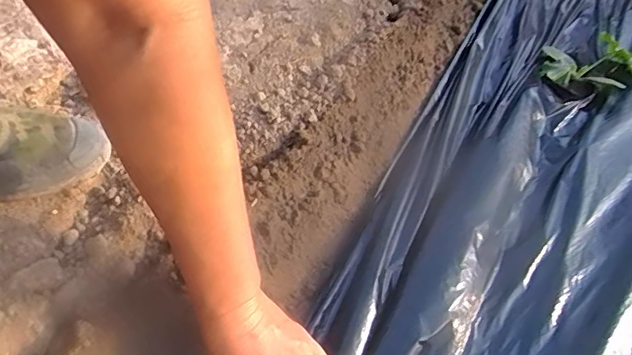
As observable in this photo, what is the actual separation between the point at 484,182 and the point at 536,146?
0.128m

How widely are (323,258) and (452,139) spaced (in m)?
0.247

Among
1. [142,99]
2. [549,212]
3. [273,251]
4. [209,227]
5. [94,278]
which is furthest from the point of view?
[549,212]

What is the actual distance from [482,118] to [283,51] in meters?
0.291

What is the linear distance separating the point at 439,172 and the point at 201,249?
35.5 centimetres

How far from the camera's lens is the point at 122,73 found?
0.278 meters

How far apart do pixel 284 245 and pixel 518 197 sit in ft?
0.963

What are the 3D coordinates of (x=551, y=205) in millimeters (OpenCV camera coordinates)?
(281, 34, 578)

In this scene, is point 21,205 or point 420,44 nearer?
point 21,205

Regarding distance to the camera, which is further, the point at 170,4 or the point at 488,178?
the point at 488,178

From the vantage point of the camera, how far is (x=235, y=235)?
345 millimetres

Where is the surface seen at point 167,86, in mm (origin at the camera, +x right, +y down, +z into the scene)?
(-86, -52, 279)

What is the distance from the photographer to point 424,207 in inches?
21.74

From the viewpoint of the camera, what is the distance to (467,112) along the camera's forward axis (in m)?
0.674

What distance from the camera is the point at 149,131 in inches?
11.66

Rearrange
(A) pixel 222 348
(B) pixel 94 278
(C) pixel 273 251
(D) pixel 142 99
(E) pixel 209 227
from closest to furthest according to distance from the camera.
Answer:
(D) pixel 142 99 → (E) pixel 209 227 → (A) pixel 222 348 → (B) pixel 94 278 → (C) pixel 273 251

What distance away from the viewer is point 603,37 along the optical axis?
786 mm

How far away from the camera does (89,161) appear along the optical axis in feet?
1.437

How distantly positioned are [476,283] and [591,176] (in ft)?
0.822

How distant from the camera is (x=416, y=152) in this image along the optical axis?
62.2 centimetres

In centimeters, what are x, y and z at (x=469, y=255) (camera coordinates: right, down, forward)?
(16.0, 8.1, 50.4)

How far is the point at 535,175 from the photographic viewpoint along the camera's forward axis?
61.6cm

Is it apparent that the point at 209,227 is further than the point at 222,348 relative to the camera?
No
